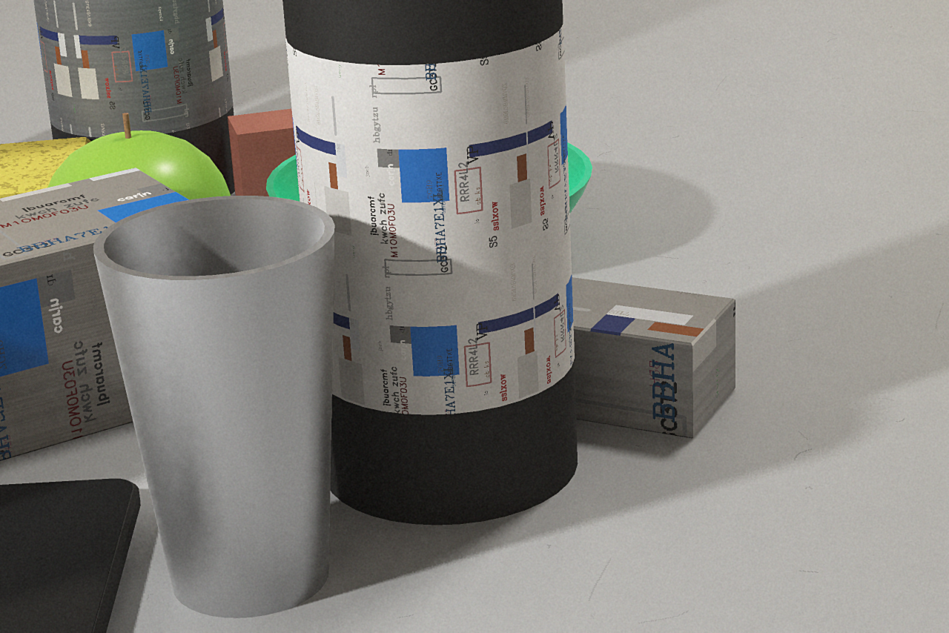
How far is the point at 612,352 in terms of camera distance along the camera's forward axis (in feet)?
2.320

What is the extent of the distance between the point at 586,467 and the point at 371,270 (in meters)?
0.115

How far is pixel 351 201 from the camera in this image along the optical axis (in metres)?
0.622

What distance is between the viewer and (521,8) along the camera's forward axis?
0.603 meters

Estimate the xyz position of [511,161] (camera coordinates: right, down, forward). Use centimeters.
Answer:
(1.1, -4.7, 61.7)

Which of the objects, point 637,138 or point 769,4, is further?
point 769,4

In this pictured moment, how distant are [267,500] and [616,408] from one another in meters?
0.167

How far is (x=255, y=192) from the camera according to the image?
945 mm

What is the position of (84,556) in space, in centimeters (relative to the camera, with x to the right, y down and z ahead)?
(-12.3, 7.5, 63.3)

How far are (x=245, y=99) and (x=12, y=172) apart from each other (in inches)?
9.94

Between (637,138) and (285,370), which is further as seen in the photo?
(637,138)

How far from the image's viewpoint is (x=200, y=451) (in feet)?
1.911

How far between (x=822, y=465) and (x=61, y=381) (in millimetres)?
270

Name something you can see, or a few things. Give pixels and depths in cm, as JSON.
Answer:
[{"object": "cup", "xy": [230, 390], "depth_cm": 57.3}]

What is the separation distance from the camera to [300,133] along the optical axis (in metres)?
0.633

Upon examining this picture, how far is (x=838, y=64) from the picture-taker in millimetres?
1132

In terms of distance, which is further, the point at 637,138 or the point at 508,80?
the point at 637,138

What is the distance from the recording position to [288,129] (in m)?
0.938
